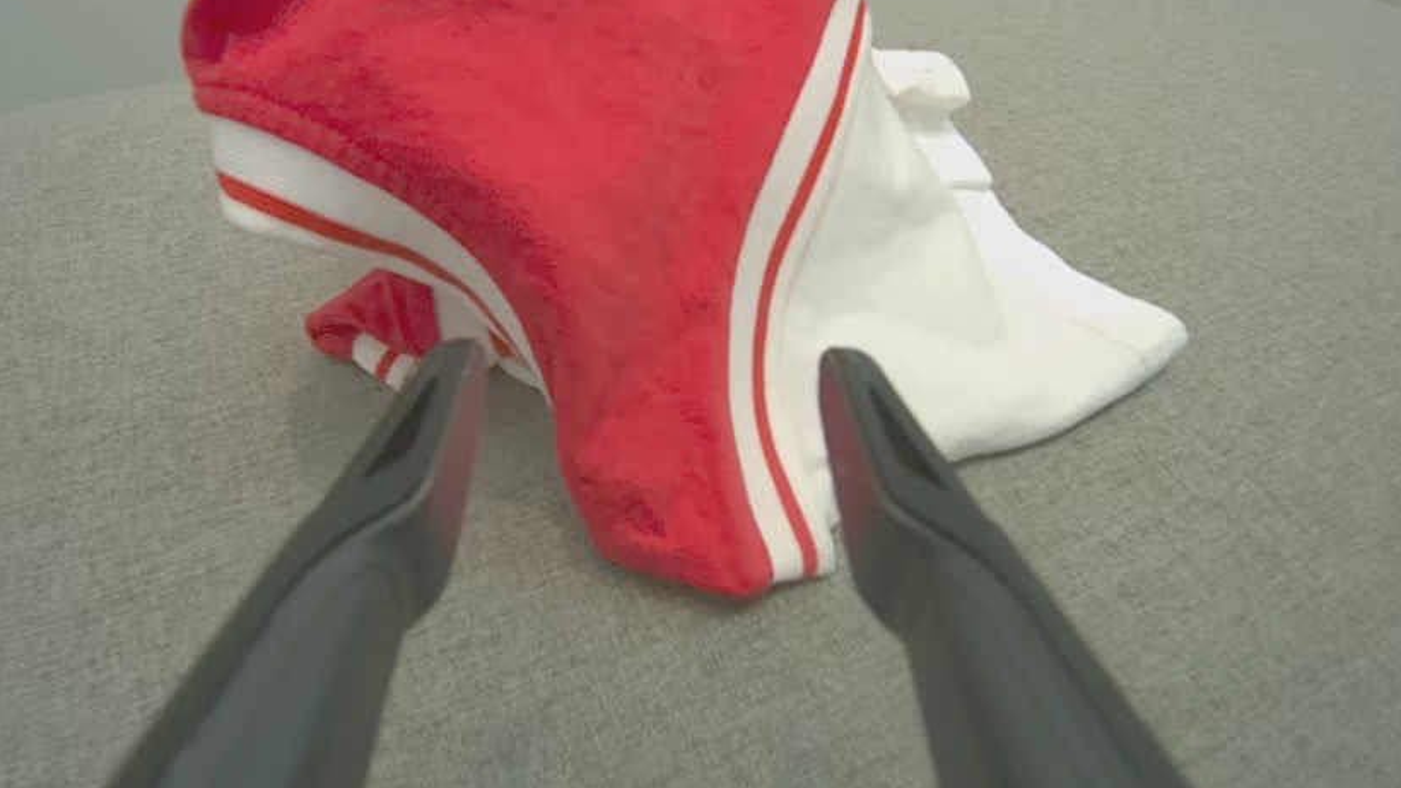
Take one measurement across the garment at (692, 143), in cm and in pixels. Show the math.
Physical size ~ 14.7 cm
Edge pixels: (367, 368), (869, 21)
Size in the image = sqrt((869 - 367)**2 + (368 - 21)**2) = 610 px
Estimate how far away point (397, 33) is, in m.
0.134
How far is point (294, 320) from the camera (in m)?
0.219
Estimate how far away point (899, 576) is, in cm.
8.1
